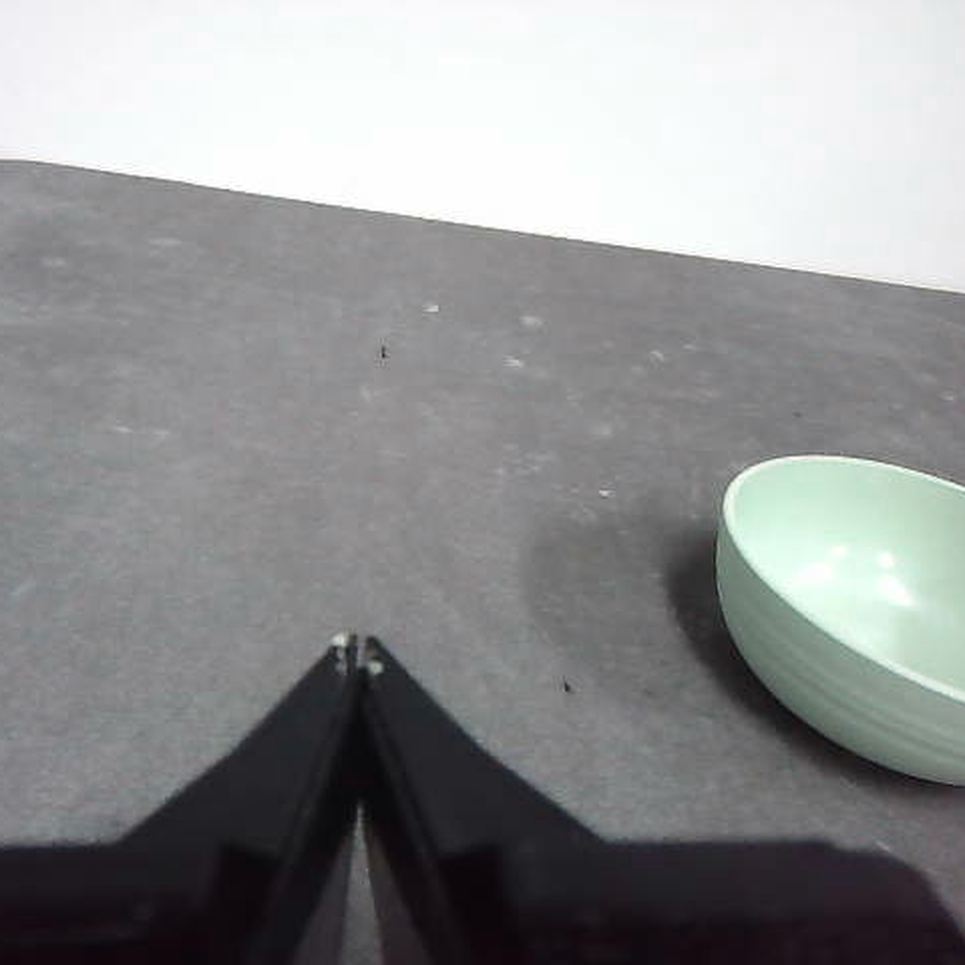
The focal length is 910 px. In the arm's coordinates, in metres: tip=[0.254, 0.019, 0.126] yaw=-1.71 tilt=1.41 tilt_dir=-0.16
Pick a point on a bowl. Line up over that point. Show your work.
Bowl: pixel (849, 557)
Going straight down, the gripper lands: below the picture
Gap right in the picture ≈ 0.206 m
Gap up in the picture ≈ 0.195 m
Picture right, in the arm's axes = (cos(yaw), sin(yaw)) = (cos(-1.71), sin(-1.71)) = (-0.139, -0.990)
Picture up, in the arm's axes = (-sin(yaw), cos(yaw)) = (0.990, -0.139)
Move = gap right × picture right + gap up × picture up = 0.206 × (-0.139, -0.990) + 0.195 × (0.990, -0.139) = (0.164, -0.231) m
Goal = tip + move = (0.254, 0.019) + (0.164, -0.231) = (0.418, -0.212) m
Distance to move = √(0.164² + (-0.231)²) = 0.283 m
Lined up to begin with (within 0.02 m)? 0.283 ≥ 0.02, so no
